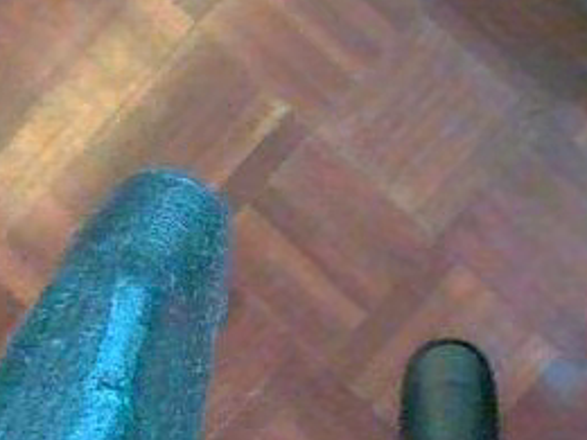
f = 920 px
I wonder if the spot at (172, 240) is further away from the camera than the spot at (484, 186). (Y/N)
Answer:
N.
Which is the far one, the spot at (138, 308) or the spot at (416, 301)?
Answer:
spot at (416, 301)
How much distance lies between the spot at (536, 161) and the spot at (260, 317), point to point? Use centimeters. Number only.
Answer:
23.8
